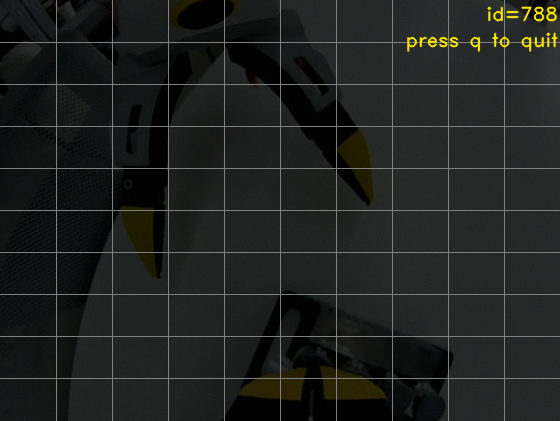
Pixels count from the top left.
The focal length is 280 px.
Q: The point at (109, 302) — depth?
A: Approx. 0.211m.
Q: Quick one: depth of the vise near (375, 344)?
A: Approx. 0.134m.
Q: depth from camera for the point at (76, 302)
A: Approx. 0.242m.
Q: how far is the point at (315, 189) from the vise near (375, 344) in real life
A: Approx. 0.125m.
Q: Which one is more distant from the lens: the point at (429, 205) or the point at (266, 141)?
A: The point at (266, 141).
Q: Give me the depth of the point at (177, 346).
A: Approx. 0.192m.
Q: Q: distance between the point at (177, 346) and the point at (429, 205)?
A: Approx. 0.232m.
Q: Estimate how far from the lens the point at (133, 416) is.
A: Approx. 0.175m.
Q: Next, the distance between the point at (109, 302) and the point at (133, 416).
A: Approx. 0.109m.
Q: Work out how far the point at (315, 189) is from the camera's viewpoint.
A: Approx. 0.217m.
